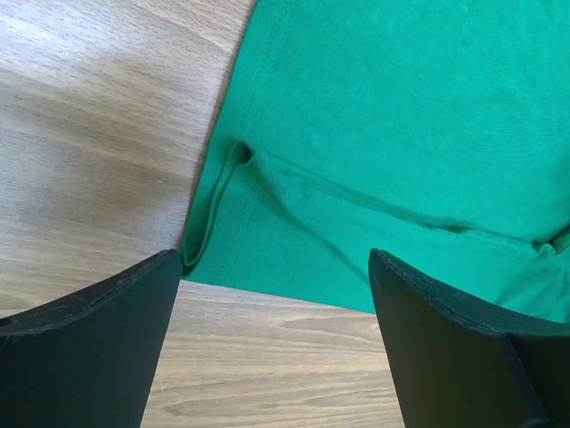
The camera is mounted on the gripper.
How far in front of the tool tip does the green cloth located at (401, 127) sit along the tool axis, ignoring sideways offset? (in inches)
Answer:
4.5
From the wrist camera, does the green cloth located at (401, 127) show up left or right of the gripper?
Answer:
right
